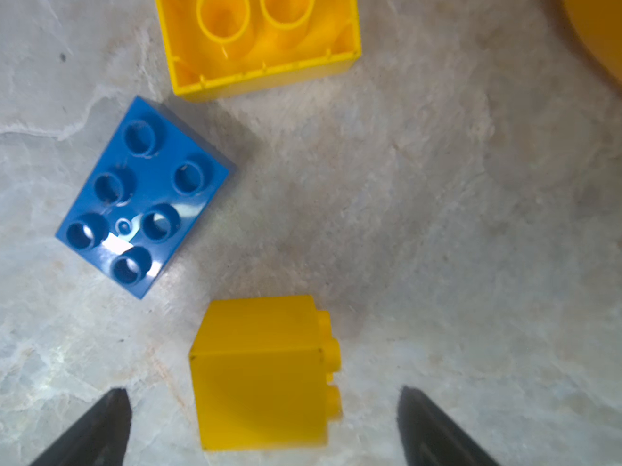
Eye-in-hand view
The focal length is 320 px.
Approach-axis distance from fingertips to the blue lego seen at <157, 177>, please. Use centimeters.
2.5 cm forward.
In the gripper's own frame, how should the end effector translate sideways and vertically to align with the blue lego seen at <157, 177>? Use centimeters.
It's 2.9 cm left and 5.8 cm up.
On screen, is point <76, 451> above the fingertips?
No.
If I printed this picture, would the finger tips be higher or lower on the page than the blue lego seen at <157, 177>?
In the picture, the finger tips appear lower than the blue lego seen at <157, 177>.
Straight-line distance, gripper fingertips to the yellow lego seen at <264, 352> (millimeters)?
approx 19 mm
